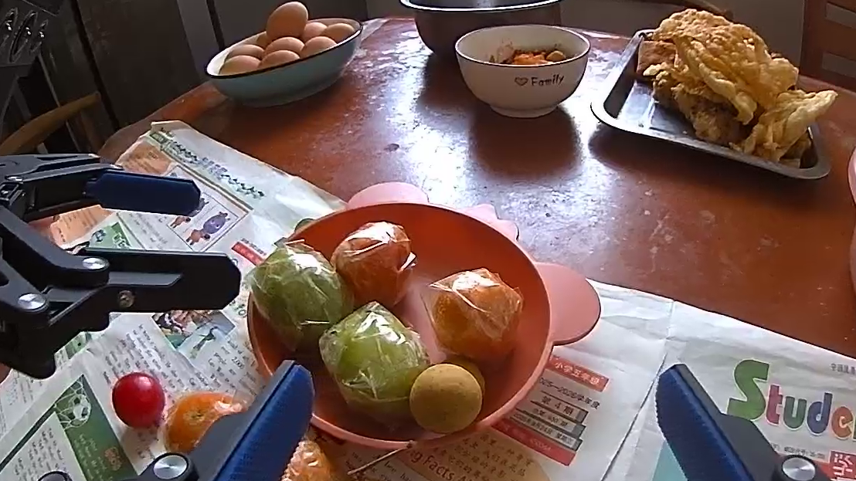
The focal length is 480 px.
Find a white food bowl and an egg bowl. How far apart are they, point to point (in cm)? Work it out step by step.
White food bowl: pixel (517, 91), depth ≈ 35.8 cm
Egg bowl: pixel (280, 84), depth ≈ 42.6 cm
Gap across the image ≈ 23.3 cm
Depth gap = 42.6 - 35.8 = 6.8 cm
Total distance = √(gap across the image² + depth gap²) = √(23.3² + 6.8²) = 24.3 cm
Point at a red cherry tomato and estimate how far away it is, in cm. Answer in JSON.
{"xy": [139, 398], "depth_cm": 18.0}
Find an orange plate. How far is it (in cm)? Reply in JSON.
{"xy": [452, 241], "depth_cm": 26.0}
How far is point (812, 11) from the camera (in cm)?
71.8
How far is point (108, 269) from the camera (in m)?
0.098
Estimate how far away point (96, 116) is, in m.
0.878
